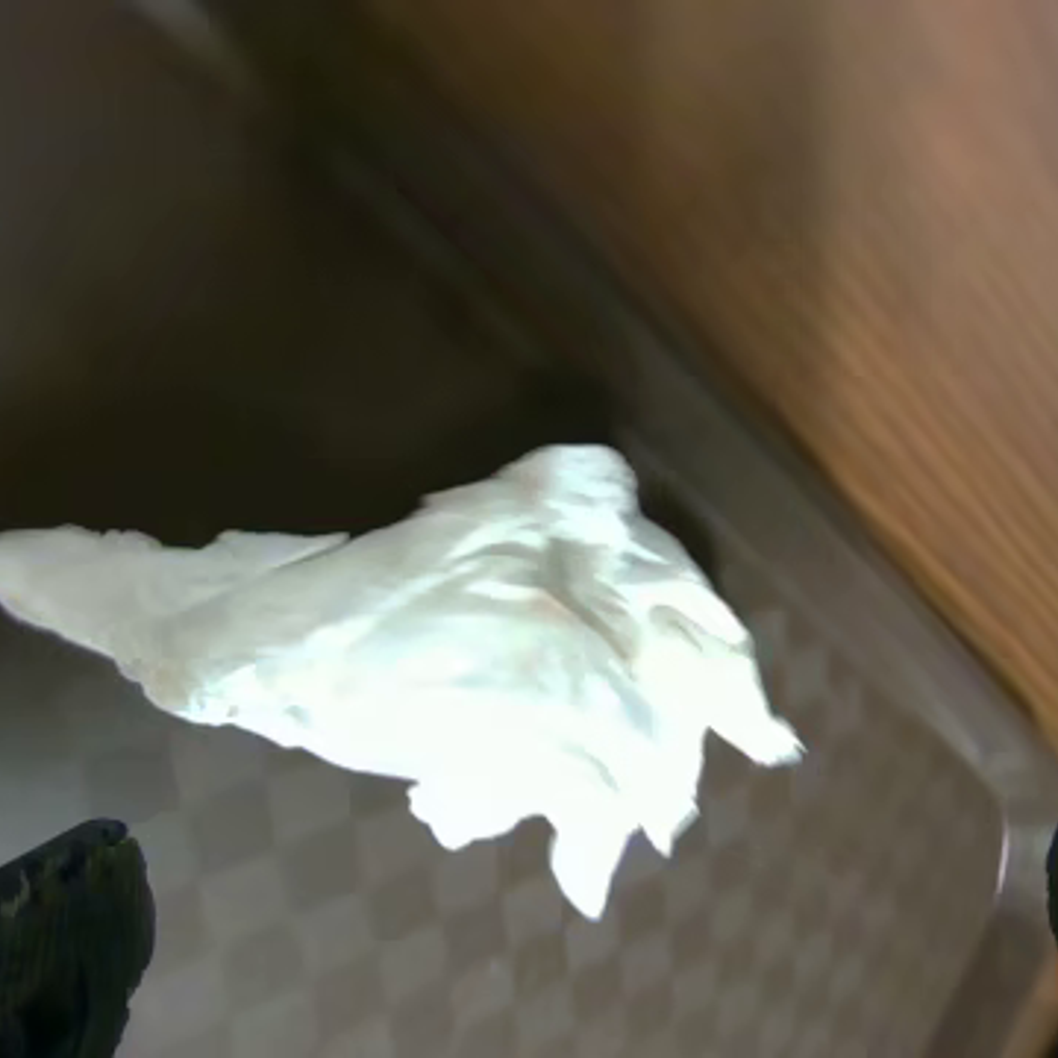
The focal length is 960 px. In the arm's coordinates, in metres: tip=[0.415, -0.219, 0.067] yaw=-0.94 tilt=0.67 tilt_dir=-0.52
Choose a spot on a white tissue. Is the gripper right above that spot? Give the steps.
White tissue: pixel (498, 650)
Spot straight below the gripper: (391, 719)
Offset right in the image ≈ 0.017 m
Offset up in the image ≈ 0.008 m
Image right, in the arm's axes = (cos(yaw), sin(yaw)) = (cos(-0.94), sin(-0.94)) = (0.590, -0.808)
Image up, in the arm's axes = (-sin(yaw), cos(yaw)) = (0.808, 0.590)
Move = offset right * image right + offset up * image up = 0.017 * (0.590, -0.808) + 0.008 * (0.808, 0.590) = (0.016, -0.009) m
Goal = tip + move = (0.415, -0.219) + (0.016, -0.009) = (0.431, -0.228) m
Length of the move = sqrt(0.016^2 + (-0.009)^2) = 0.018 m
Lined up (within 0.02 m)? 0.018 < 0.02, so yes
